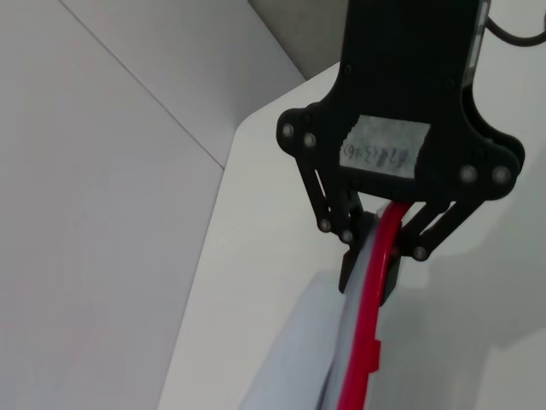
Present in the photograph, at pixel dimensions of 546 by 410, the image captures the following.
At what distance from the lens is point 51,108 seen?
0.365 metres

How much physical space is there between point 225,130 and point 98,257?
20.8 cm

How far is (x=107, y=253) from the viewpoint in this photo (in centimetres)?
38.3

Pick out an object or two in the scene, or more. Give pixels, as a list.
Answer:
- zipper (366,342)

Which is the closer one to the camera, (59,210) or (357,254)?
(357,254)

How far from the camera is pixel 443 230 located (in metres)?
0.126

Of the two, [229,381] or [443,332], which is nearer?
[443,332]

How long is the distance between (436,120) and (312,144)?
30 millimetres

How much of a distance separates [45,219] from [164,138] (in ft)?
0.448

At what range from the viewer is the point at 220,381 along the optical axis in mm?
337

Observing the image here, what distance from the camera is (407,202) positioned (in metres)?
0.126

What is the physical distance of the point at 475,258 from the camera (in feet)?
0.751

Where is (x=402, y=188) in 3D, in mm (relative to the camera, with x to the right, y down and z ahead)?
(32, -4, 124)

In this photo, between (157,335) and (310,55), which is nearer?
(157,335)

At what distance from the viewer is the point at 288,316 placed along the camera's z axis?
31.7 centimetres

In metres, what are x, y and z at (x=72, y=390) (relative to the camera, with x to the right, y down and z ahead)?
(-0.129, 0.123, 0.350)

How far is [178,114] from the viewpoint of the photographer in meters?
0.473

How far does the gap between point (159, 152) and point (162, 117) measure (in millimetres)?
33
